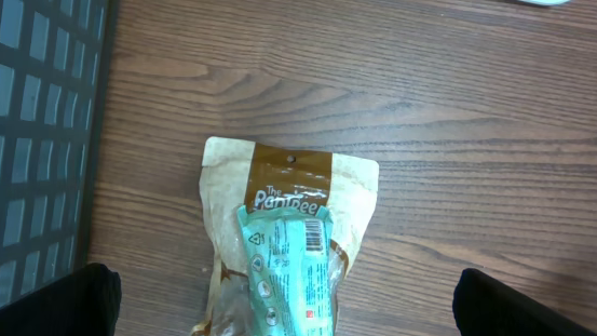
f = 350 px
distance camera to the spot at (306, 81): 316 mm.
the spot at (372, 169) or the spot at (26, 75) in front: The spot at (26, 75).
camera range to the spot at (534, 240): 322 mm.
